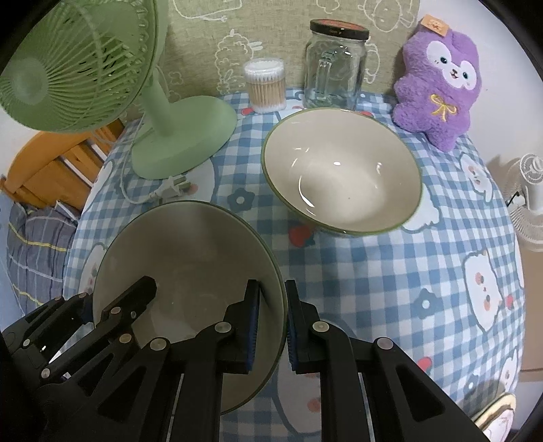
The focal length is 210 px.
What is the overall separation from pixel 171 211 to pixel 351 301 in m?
0.156

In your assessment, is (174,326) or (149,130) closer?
(174,326)

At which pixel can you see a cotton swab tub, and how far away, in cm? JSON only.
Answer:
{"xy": [265, 85], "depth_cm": 22.4}

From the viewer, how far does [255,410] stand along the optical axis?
0.131m

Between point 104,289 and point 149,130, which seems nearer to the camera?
point 104,289

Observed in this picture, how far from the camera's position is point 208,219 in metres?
0.123

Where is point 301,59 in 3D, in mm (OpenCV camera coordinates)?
(50, -272, 239)

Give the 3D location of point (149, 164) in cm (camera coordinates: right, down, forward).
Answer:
(-15.7, -9.1, 23.1)

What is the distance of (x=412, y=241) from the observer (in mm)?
177

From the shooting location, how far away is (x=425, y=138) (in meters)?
0.232

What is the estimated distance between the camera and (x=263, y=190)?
0.700ft

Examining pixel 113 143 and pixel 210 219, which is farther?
pixel 113 143

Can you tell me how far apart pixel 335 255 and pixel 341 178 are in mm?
71

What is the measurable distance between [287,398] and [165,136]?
12.95 inches

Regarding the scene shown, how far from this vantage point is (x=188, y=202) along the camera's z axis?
0.119 m

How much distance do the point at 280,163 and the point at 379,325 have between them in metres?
0.158

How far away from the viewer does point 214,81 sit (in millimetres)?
277

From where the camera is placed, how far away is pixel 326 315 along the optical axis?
0.160 metres

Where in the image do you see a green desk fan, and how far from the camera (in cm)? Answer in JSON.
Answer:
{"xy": [180, 136], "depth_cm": 23.7}
